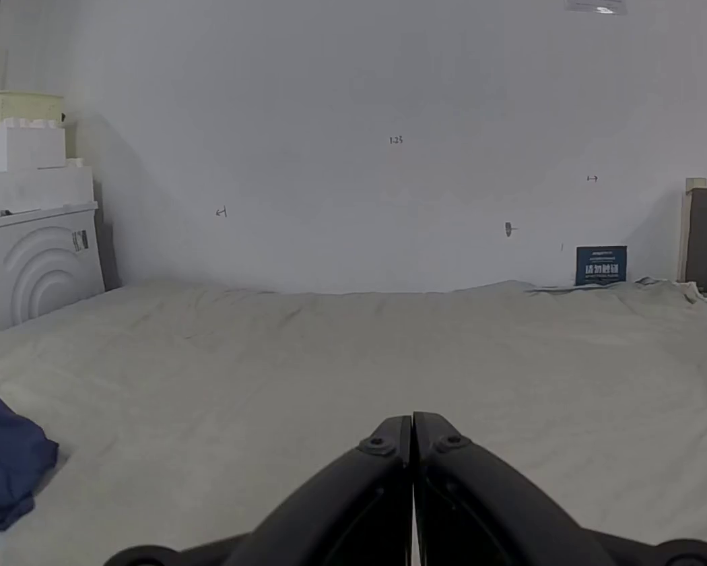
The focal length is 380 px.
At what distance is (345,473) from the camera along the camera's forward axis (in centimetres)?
7.8

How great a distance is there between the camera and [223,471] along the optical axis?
433 millimetres

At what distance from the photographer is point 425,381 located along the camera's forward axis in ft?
2.001

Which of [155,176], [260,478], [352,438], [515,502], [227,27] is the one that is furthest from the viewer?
[155,176]

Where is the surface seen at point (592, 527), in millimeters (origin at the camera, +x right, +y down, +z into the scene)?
(221, 251, 279)

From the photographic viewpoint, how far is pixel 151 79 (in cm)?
129.6

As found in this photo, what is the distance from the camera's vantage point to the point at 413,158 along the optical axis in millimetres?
1121

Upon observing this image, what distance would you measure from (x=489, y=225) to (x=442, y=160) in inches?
9.87

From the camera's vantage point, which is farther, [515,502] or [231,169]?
[231,169]

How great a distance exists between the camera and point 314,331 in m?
0.869

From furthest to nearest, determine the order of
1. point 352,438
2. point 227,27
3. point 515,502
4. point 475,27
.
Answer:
point 227,27 > point 475,27 > point 352,438 > point 515,502

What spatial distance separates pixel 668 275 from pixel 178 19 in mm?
2069

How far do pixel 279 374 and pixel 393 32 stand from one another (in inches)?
40.98

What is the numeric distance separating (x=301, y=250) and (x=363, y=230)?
22.8 centimetres

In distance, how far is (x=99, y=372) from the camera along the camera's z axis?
26.68 inches

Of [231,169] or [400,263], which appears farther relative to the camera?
[231,169]

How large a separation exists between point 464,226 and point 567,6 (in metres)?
0.809

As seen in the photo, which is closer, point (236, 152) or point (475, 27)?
point (475, 27)

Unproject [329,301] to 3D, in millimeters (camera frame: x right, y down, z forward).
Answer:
(-69, 53, 1096)

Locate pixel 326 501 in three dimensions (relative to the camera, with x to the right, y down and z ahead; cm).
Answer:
(-0.7, 4.3, 6.9)

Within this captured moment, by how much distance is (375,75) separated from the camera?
3.551 feet

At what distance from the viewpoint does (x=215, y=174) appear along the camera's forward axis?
1312 mm

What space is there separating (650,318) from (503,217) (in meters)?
0.547
